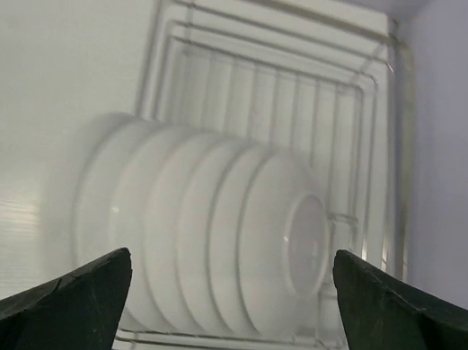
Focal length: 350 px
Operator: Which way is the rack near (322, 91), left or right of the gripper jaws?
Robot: Right
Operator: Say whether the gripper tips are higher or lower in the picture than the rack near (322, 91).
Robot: Lower
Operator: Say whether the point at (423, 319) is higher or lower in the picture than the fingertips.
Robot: Lower
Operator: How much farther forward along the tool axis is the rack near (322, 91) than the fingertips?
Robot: 38.0cm
